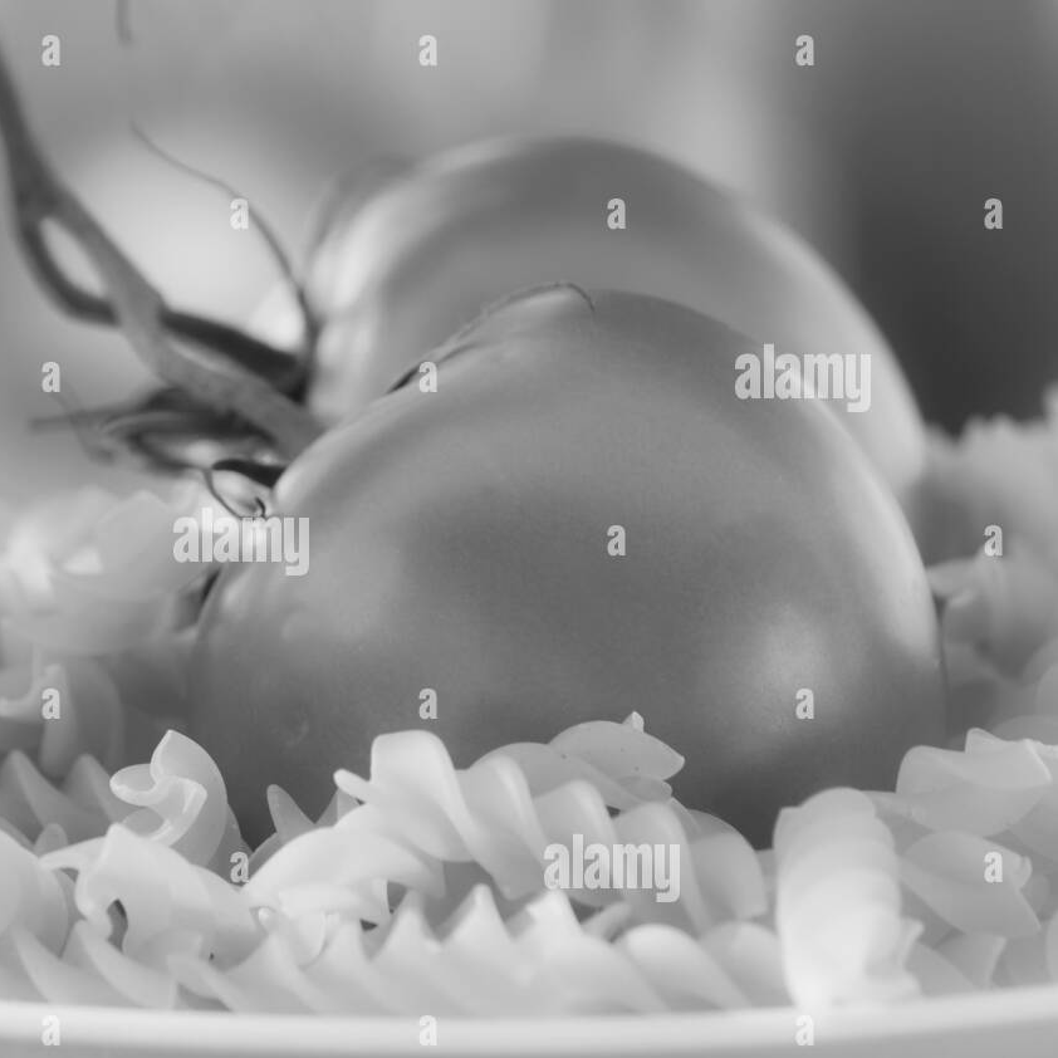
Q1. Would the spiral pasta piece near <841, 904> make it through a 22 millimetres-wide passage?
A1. Yes

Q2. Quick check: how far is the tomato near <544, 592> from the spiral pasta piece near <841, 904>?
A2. Approx. 47 millimetres

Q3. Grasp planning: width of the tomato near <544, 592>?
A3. Approx. 68 millimetres

